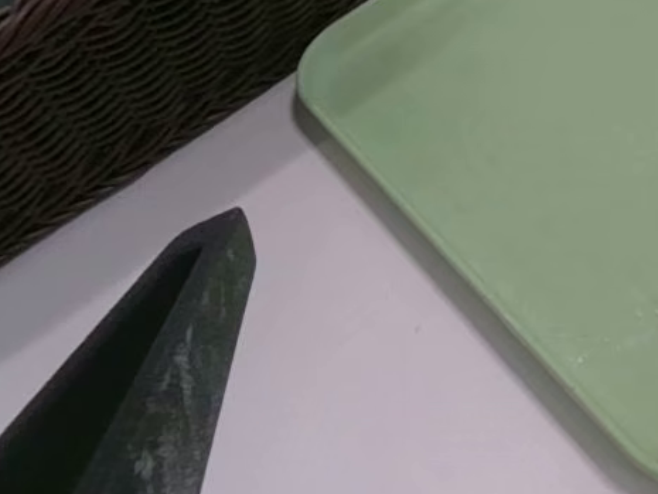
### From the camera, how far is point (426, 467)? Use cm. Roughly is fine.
27 cm

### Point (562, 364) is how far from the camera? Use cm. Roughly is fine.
27 cm

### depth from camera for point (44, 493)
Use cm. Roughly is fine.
8 cm

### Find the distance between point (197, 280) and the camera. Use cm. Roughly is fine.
11 cm

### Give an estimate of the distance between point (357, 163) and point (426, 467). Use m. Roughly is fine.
0.14 m

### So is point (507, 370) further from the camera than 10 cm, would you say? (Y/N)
Y

